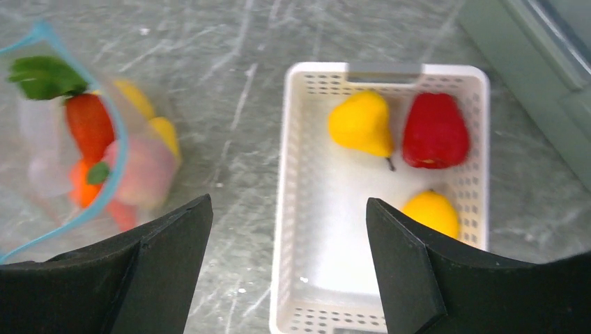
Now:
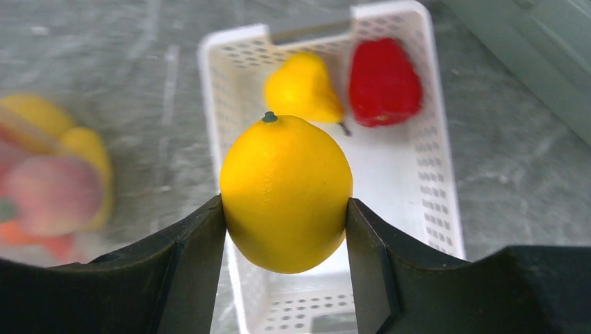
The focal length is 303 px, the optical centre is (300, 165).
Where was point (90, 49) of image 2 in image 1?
[182, 53]
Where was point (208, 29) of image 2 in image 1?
[286, 55]
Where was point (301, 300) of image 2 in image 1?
[322, 312]
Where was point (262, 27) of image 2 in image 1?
[344, 65]
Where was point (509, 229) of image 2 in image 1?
hidden
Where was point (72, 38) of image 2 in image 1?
[168, 42]
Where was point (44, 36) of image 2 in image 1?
[145, 36]
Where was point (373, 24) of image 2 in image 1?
[437, 80]
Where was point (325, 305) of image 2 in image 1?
[345, 320]
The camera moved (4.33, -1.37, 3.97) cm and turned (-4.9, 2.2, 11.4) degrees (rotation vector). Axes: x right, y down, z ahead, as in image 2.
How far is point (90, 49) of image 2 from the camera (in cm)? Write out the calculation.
Match in image 1: (182, 53)
Lens distortion: small
Corrected for the turn = (182, 53) rotated by (4.9, -2.2, -11.4) degrees = (141, 49)
Disparity in x = 141 - 90 = 51 px
Pixels from centre = 141 - 300 = -159 px
Depth = (focal length · move right - pixels from centre · move ahead) / disparity = (303 · 4.33 - (-159) · 3.97) / 51 = (1311.99 - (-631.23)) / 51 = 1943.22 / 51 = 38.1 cm
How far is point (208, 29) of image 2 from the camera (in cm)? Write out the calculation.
Match in image 1: (286, 55)
Lens distortion: small
Corrected for the turn = (286, 55) rotated by (4.9, -2.2, -11.4) degrees = (249, 31)
Disparity in x = 249 - 208 = 41 px
Pixels from centre = 249 - 300 = -51 px
Depth = (focal length · move right - pixels from centre · move ahead) / disparity = (303 · 4.33 - (-51) · 3.97) / 41 = (1311.99 - (-202.47)) / 41 = 1514.46 / 41 = 36.9 cm
